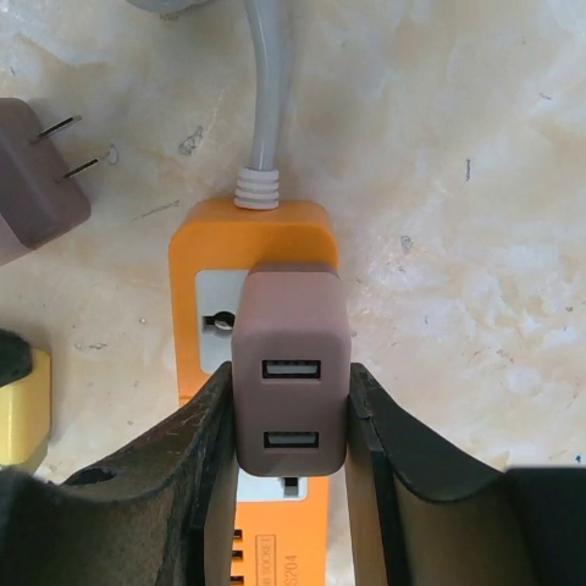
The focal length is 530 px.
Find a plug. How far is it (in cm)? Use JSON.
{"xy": [291, 335], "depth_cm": 11.2}
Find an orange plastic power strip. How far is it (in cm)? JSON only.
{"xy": [230, 238], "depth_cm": 14.8}
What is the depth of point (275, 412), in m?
0.117
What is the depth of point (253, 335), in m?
0.112
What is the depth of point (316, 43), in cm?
15.9
